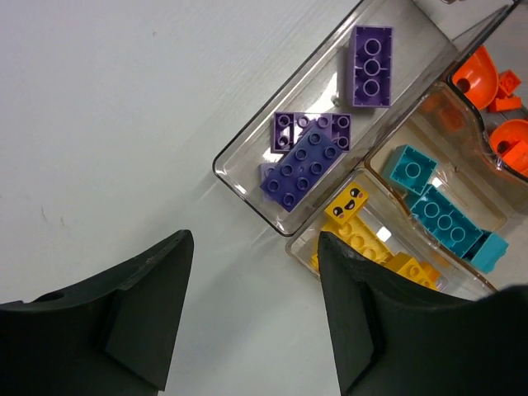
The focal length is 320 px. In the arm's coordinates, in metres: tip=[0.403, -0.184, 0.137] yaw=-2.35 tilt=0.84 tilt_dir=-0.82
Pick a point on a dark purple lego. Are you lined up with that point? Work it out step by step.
Dark purple lego: pixel (294, 176)
Going straight down, the gripper lands at: (253, 213)
Offset right in the picture ≈ 0.032 m
Offset up in the picture ≈ 0.030 m
Picture right, in the arm's axes = (cos(yaw), sin(yaw)) = (cos(-2.35), sin(-2.35)) = (-0.703, -0.711)
Picture up, in the arm's axes = (-sin(yaw), cos(yaw)) = (0.711, -0.703)
Move = offset right × picture right + offset up × picture up = 0.032 × (-0.703, -0.711) + 0.030 × (0.711, -0.703) = (-0.001, -0.044) m
Goal = tip + move = (0.403, -0.184) + (-0.001, -0.044) = (0.402, -0.228) m
Distance to move = √((-0.001)² + (-0.044)²) = 0.044 m
Lined up (within 0.02 m)? 0.044 ≥ 0.02, so no
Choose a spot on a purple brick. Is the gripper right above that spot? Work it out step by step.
Purple brick: pixel (290, 125)
Going straight down, the gripper lands at: (253, 213)
Offset right in the picture ≈ 0.031 m
Offset up in the picture ≈ 0.073 m
Picture right, in the arm's axes = (cos(yaw), sin(yaw)) = (cos(-2.35), sin(-2.35)) = (-0.703, -0.711)
Picture up, in the arm's axes = (-sin(yaw), cos(yaw)) = (0.711, -0.703)
Move = offset right × picture right + offset up × picture up = 0.031 × (-0.703, -0.711) + 0.073 × (0.711, -0.703) = (0.030, -0.073) m
Goal = tip + move = (0.403, -0.184) + (0.030, -0.073) = (0.433, -0.257) m
Distance to move = √(0.030² + (-0.073)²) = 0.079 m
Lined up (within 0.02 m)? 0.079 ≥ 0.02, so no
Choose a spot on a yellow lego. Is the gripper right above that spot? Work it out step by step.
Yellow lego: pixel (351, 200)
Going straight down, the gripper lands at: (253, 213)
Offset right in the picture ≈ 0.073 m
Offset up in the picture ≈ 0.013 m
Picture right, in the arm's axes = (cos(yaw), sin(yaw)) = (cos(-2.35), sin(-2.35)) = (-0.703, -0.711)
Picture up, in the arm's axes = (-sin(yaw), cos(yaw)) = (0.711, -0.703)
Move = offset right × picture right + offset up × picture up = 0.073 × (-0.703, -0.711) + 0.013 × (0.711, -0.703) = (-0.042, -0.061) m
Goal = tip + move = (0.403, -0.184) + (-0.042, -0.061) = (0.361, -0.245) m
Distance to move = √((-0.042)² + (-0.061)²) = 0.074 m
Lined up (within 0.02 m)? 0.074 ≥ 0.02, so no
